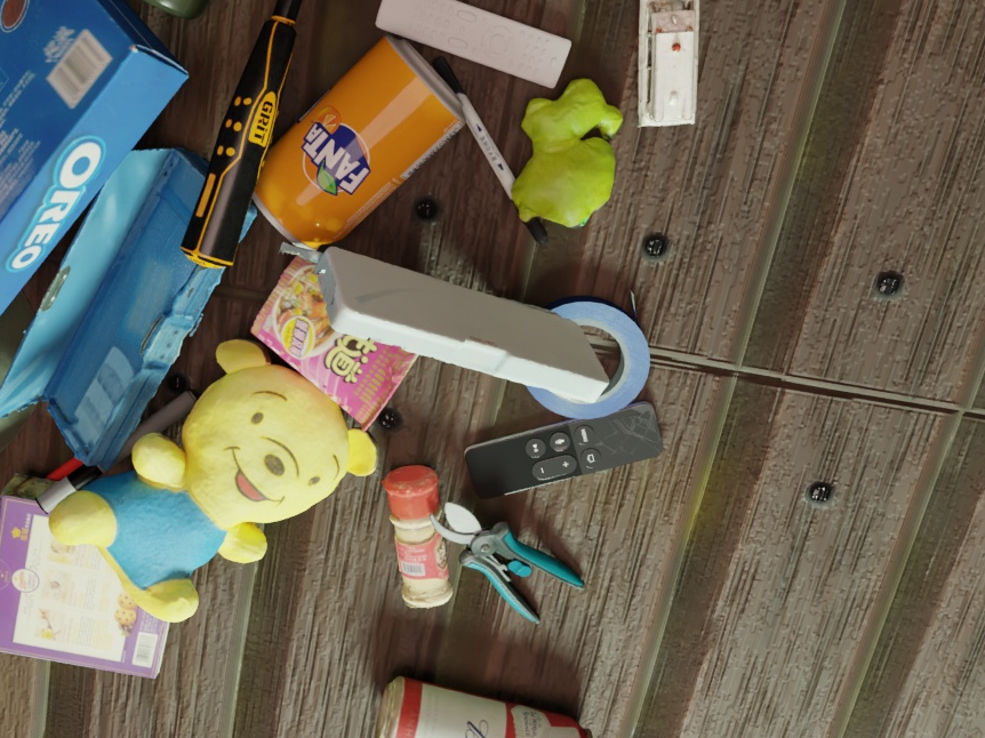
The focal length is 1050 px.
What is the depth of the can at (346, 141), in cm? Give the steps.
Opposite edges: (434, 69), (275, 229)
Real size ≈ 15.2 cm
Apparent size = √((434 - 275)² + (229 - 69)²) = 226 px
Depth = focal length · real size / apparent size = 1050 · 15.2 / 226 = 70.6 cm
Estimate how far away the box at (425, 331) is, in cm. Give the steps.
Opposite edges: (281, 250), (589, 344)
Real size ≈ 20.8 cm
Apparent size = √((589 - 281)² + (344 - 250)²) = 322 px
Depth = focal length · real size / apparent size = 1050 · 20.8 / 322 = 67.8 cm
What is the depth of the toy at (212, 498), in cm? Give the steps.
Opposite edges: (120, 583), (316, 387)
Real size ≈ 20.4 cm
Apparent size = √((316 - 120)² + (583 - 387)²) = 277 px
Depth = focal length · real size / apparent size = 1050 · 20.4 / 277 = 77.3 cm
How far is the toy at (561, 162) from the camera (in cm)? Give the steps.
Opposite edges: (574, 79), (574, 228)
Real size ≈ 10.2 cm
Apparent size = 228 - 79 = 149 px
Depth = focal length · real size / apparent size = 1050 · 10.2 / 149 = 71.9 cm
